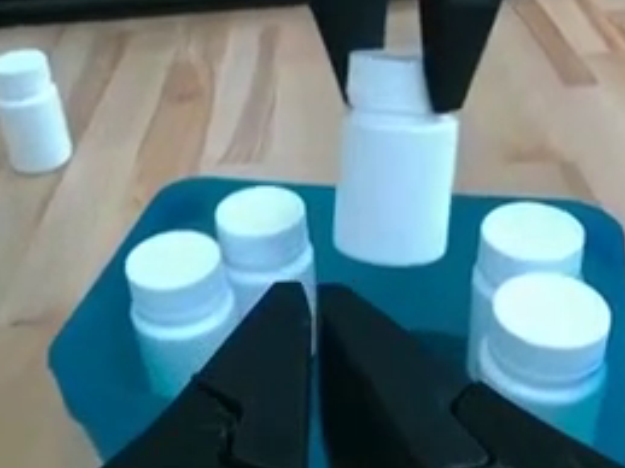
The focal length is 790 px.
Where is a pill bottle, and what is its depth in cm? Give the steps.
Position in the image: (177, 283)
Endpoints: (134, 324), (232, 296)
Apparent size = sqrt((232 - 134)^2 + (324 - 296)^2) = 102 px
True size ≈ 3.6 cm
Depth = focal length * true size / apparent size = 790 * 3.6 / 102 = 27.9 cm
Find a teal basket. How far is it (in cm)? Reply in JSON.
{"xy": [418, 295], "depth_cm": 34.5}
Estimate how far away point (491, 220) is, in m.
0.288
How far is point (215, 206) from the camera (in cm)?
33.5
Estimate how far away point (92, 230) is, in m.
0.439
